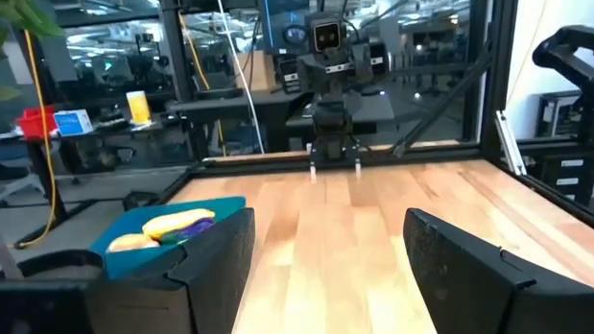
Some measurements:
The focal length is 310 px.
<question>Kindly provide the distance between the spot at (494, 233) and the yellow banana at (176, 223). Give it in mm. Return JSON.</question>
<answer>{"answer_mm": 453}</answer>
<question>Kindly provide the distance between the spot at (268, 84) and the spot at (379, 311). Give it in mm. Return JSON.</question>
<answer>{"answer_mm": 1078}</answer>
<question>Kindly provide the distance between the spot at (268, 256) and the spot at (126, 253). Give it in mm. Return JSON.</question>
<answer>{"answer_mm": 178}</answer>
